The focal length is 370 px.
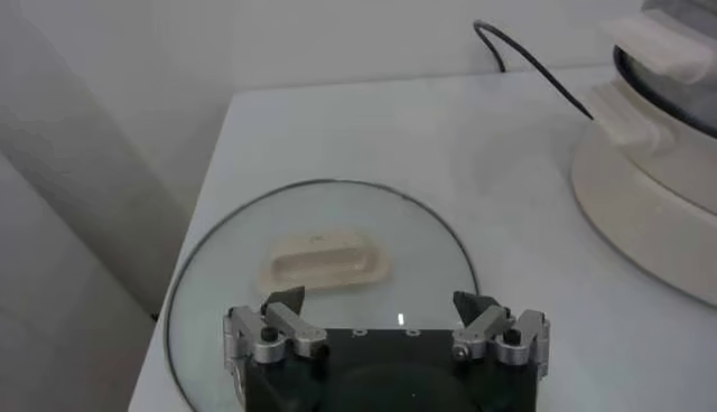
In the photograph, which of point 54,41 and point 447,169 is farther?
point 54,41

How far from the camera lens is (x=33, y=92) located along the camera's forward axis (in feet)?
1.80

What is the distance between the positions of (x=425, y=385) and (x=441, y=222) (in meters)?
0.26

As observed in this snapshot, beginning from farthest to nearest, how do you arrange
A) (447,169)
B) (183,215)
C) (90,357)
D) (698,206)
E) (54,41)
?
(183,215)
(90,357)
(54,41)
(447,169)
(698,206)

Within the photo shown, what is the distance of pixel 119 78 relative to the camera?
0.55m

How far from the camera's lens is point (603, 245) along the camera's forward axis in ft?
1.16

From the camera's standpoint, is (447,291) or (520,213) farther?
(520,213)

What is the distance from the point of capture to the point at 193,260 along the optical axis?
1.173 feet

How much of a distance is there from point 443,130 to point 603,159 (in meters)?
0.20

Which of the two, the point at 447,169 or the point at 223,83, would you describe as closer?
the point at 447,169

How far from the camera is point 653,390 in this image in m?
0.27

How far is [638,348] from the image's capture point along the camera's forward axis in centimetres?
28.6

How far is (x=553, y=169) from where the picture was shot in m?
0.43

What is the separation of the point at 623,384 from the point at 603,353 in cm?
2.4

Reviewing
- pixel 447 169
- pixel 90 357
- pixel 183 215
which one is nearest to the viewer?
pixel 447 169

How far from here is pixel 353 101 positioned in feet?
1.81

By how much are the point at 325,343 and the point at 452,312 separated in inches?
7.24

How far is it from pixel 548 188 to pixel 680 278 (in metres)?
0.15

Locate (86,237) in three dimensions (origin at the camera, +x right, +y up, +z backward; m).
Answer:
(-0.583, -0.064, -0.777)

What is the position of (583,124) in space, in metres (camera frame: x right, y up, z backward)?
(0.300, 0.111, -0.492)

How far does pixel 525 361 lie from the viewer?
0.14m

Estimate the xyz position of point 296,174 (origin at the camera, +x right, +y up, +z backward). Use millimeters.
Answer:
(-77, 40, -445)

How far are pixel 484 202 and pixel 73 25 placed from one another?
0.58 metres
